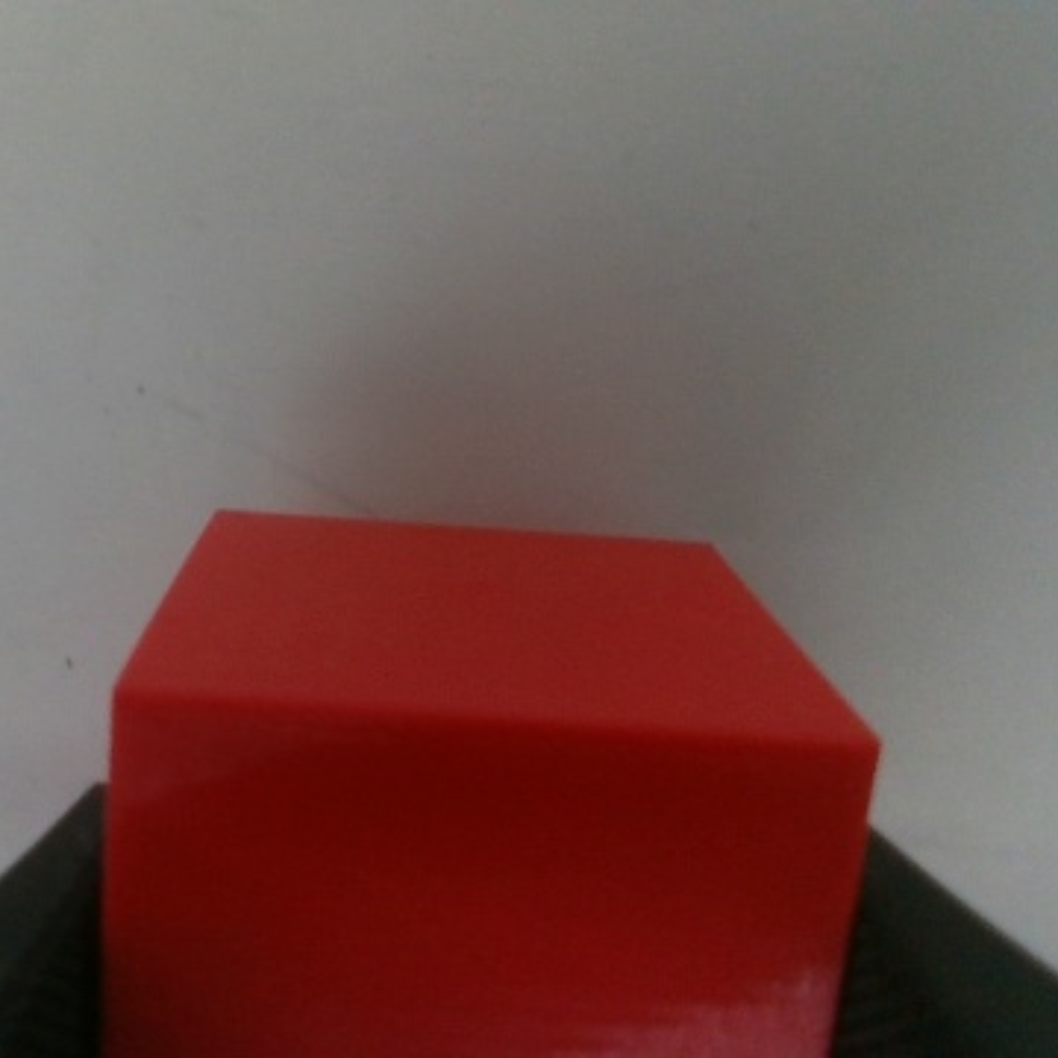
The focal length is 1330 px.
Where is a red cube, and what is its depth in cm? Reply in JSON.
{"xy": [456, 780], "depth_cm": 9.0}
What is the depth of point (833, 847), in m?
0.092
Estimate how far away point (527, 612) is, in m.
0.115
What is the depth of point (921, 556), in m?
0.144
